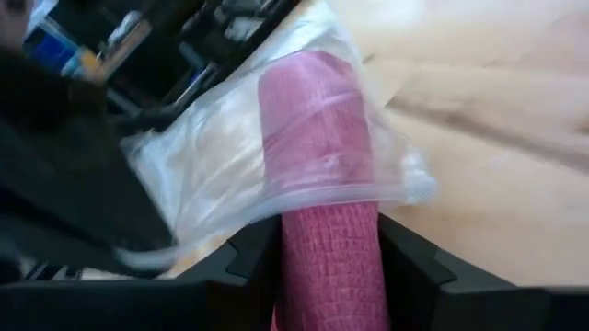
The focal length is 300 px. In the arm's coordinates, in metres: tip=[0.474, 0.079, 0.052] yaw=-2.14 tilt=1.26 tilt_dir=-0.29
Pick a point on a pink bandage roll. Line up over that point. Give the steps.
Pink bandage roll: pixel (317, 129)
Spot straight below the gripper: (324, 217)
Offset right in the image ≈ 0.020 m, after correcting for the viewing angle (in raw pixels, the point is left of the landing spot)
Offset up in the image ≈ 0.007 m
Image right, in the arm's axes = (cos(yaw), sin(yaw)) = (cos(-2.14), sin(-2.14)) = (-0.539, -0.842)
Image up, in the arm's axes = (-sin(yaw), cos(yaw)) = (0.842, -0.539)
Move = offset right · image right + offset up · image up = 0.020 · (-0.539, -0.842) + 0.007 · (0.842, -0.539) = (-0.005, -0.021) m
Target = tip + move = (0.474, 0.079) + (-0.005, -0.021) = (0.469, 0.058) m
Distance to move = √((-0.005)² + (-0.021)²) = 0.022 m
Lined up already (within 0.02 m)? 0.022 ≥ 0.02, so no
